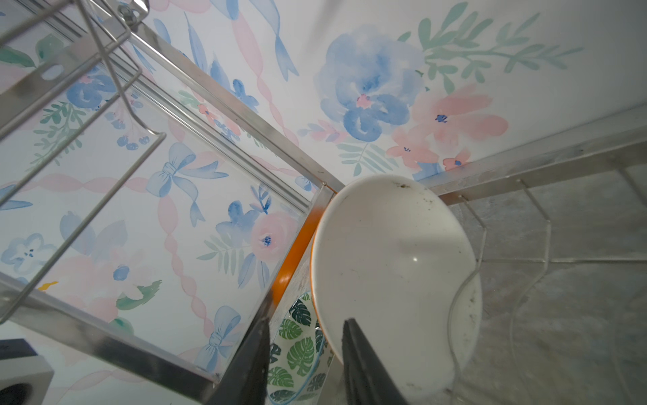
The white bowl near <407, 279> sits 0.094 m from the gripper's fingertips.
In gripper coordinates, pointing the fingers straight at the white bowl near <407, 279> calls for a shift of 0.072 m right and 0.026 m down.
